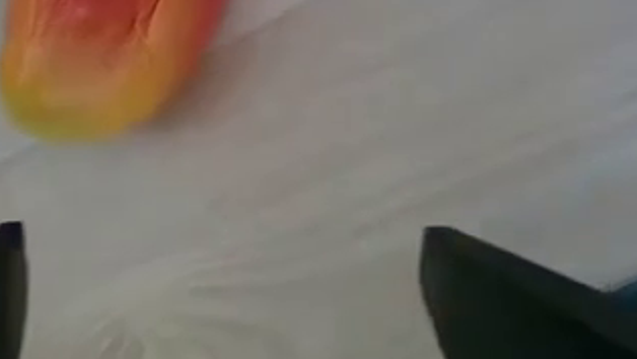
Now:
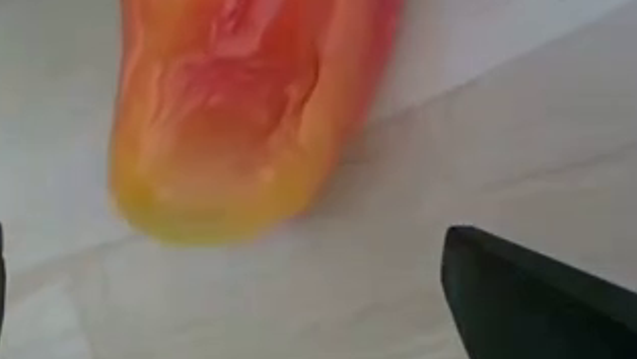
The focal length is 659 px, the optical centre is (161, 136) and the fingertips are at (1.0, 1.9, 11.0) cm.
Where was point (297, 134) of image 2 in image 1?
[146, 38]
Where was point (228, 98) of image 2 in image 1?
[89, 11]
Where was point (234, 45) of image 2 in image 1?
out of view
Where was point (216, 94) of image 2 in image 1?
[80, 8]
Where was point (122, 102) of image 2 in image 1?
[9, 21]
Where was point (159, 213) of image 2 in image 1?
[39, 112]
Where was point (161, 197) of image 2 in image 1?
[40, 98]
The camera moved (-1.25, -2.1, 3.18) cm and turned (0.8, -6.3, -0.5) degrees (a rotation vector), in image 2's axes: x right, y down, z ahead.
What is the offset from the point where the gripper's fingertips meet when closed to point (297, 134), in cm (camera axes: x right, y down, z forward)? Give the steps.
In image 1: (146, 38)
Lens distortion: small
Corrected for the turn = (146, 38) rotated by (-0.8, 6.3, 0.5) degrees = (219, 47)
Shift in y = 47 - 134 = -87 px
Pixels from centre = 47 - 136 = -89 px
Depth = (focal length * move down - pixels from centre * move ahead) / shift = (659 * (-2.1) - (-89) * 3.18) / (-87) = (-1383.9 - (-283.02)) / (-87) = -1100.88 / (-87) = 12.7 cm
Right of the camera = (x - centre x) * depth / focal length = (297 - 161) * 12.7 / 659 = 2.6 cm
Down from the camera = (y - centre y) * depth / focal length = (134 - 136) * 12.7 / 659 = 0.0 cm
From the fingertips = (right, down, depth) - fingertips = (2.6, 0.0, 12.7) - (1.0, 1.9, 11.0) = (1.6, -1.9, 1.7) cm
Would closing now pinch that exact spot? no
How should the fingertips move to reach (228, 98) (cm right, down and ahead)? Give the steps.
In image 1: (89, 11)
Lens distortion: small
Corrected for the turn = (89, 11) rotated by (-0.8, 6.3, 0.5) degrees = (163, 21)
Shift in y = 21 - 98 = -77 px
Pixels from centre = 21 - 136 = -115 px
Depth = (focal length * move down - pixels from centre * move ahead) / shift = (659 * (-2.1) - (-115) * 3.18) / (-77) = (-1383.9 - (-365.7)) / (-77) = -1018.2 / (-77) = 13.2 cm
Right of the camera = (x - centre x) * depth / focal length = (228 - 161) * 13.2 / 659 = 1.3 cm
Down from the camera = (y - centre y) * depth / focal length = (98 - 136) * 13.2 / 659 = -0.8 cm
From the fingertips = (right, down, depth) - fingertips = (1.3, -0.8, 13.2) - (1.0, 1.9, 11.0) = (0.3, -2.7, 2.2) cm
Would closing now pinch that exact spot? no
